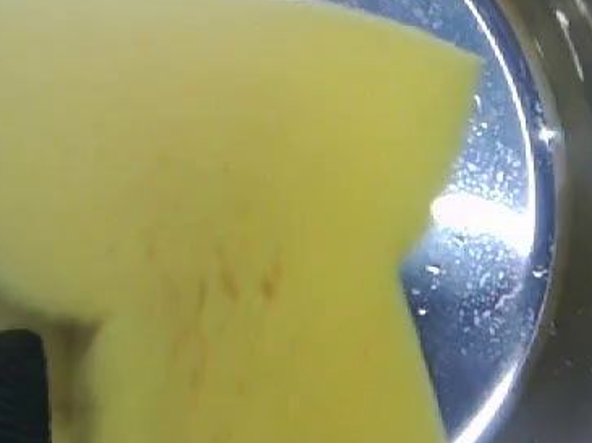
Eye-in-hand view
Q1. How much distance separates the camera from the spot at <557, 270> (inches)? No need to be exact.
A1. 8 inches.

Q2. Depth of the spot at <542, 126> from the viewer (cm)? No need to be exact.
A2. 21 centimetres.

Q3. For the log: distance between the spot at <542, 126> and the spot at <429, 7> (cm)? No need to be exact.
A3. 4 centimetres.

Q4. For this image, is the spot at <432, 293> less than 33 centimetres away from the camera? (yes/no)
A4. Yes.

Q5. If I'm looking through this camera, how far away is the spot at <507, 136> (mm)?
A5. 212 millimetres.

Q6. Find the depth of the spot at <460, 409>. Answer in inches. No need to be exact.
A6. 8 inches.

